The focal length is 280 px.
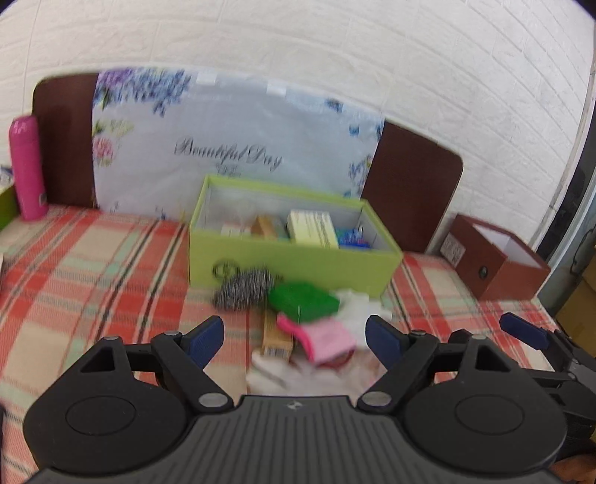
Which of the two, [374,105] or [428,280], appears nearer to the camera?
[374,105]

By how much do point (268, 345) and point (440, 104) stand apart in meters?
0.504

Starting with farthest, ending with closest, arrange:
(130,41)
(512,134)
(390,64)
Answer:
1. (512,134)
2. (390,64)
3. (130,41)

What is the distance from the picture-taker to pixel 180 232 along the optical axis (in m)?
0.426

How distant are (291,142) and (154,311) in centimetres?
31.5

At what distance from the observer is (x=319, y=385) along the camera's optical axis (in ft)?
0.870

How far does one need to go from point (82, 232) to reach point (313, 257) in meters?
0.372

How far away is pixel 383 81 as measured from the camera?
388 mm

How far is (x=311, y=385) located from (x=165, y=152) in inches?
15.49

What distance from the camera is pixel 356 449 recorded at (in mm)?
43

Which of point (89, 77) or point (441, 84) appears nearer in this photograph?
point (89, 77)

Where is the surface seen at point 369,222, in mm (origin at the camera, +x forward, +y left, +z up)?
(455, -128, 50)

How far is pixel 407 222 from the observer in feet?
1.752

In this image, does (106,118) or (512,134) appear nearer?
(106,118)

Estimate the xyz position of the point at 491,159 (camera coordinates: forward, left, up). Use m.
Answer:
(0.494, -0.457, 0.214)

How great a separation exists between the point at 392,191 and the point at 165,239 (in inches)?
16.01

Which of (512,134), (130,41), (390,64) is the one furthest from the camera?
(512,134)

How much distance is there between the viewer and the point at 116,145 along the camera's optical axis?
1.185 ft

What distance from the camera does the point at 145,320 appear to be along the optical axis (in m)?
0.278

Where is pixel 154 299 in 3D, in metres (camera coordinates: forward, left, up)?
(0.306, 0.171, -0.058)

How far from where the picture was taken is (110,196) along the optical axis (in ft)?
1.355

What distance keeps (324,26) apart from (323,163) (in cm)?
23.8

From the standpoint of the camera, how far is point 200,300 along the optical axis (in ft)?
1.069
